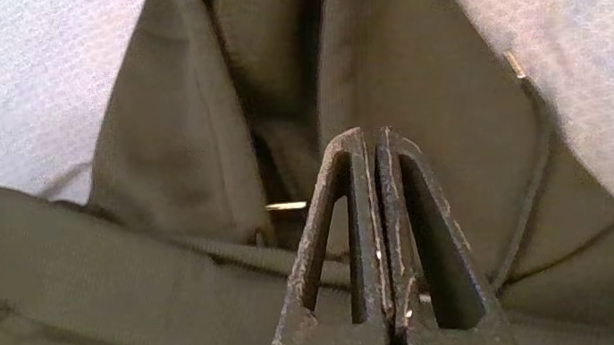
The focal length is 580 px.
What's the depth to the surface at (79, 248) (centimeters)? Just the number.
27.0

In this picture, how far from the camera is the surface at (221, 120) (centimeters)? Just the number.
28.2

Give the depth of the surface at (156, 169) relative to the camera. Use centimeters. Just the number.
29.9

